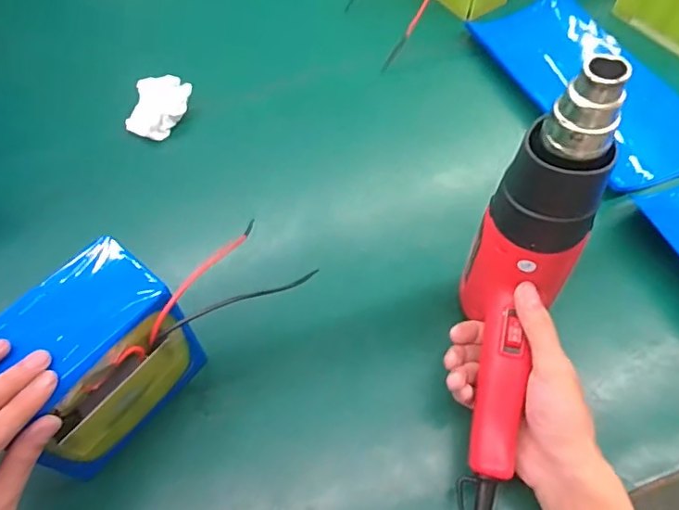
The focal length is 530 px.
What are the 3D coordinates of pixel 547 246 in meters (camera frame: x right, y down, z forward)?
(0.138, -0.006, 0.367)

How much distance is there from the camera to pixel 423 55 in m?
0.684

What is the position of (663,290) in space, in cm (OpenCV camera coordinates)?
(30.9, 3.4, 53.7)

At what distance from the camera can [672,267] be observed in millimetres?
539

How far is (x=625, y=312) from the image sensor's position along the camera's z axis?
55.0 cm

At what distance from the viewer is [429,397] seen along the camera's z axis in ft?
1.572

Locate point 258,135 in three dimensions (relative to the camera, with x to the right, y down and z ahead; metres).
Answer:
(-0.100, -0.147, 0.650)

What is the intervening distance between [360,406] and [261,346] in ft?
0.347

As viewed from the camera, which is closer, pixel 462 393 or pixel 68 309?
pixel 68 309

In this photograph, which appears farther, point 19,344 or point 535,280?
point 535,280

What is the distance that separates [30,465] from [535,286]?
14.07 inches

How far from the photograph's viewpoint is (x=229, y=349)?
488 millimetres

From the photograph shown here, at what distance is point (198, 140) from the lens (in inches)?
24.97

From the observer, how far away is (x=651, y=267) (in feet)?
1.787

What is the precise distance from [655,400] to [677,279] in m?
0.116

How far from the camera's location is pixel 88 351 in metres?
0.333

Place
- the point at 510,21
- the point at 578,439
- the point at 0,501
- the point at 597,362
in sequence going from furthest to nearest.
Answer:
the point at 510,21 → the point at 597,362 → the point at 578,439 → the point at 0,501

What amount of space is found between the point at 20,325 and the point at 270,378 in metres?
0.222

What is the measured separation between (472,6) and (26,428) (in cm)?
68.3

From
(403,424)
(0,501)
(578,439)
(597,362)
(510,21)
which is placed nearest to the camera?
(0,501)

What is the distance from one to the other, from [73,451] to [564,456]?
33.5 centimetres

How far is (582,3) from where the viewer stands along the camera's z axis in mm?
733

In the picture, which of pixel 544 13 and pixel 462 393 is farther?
pixel 544 13
